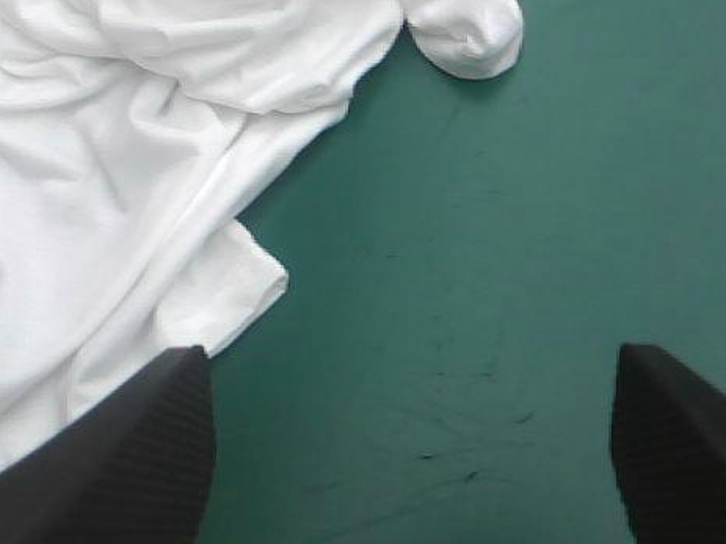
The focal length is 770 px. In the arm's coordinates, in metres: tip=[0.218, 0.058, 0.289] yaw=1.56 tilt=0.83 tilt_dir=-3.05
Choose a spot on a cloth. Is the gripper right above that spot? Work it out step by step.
Cloth: at (137, 30)
Where the gripper would land: (453, 511)
Offset right in the image ≈ -0.147 m
Offset up in the image ≈ 0.209 m
Image right, in the arm's axes = (cos(yaw), sin(yaw)) = (cos(1.56), sin(1.56)) = (0.011, 1.000)
Image up, in the arm's axes = (-sin(yaw), cos(yaw)) = (-1.000, 0.011)
Move = offset right * image right + offset up * image up = -0.147 * (0.011, 1.000) + 0.209 * (-1.000, 0.011) = (-0.211, -0.145) m
New position = tip + move = (0.218, 0.058) + (-0.211, -0.145) = (0.007, -0.087) m
Length of the move = sqrt((-0.211)^2 + (-0.145)^2) = 0.256 m
Lined up (within 0.02 m)? 0.256 >= 0.02, so no
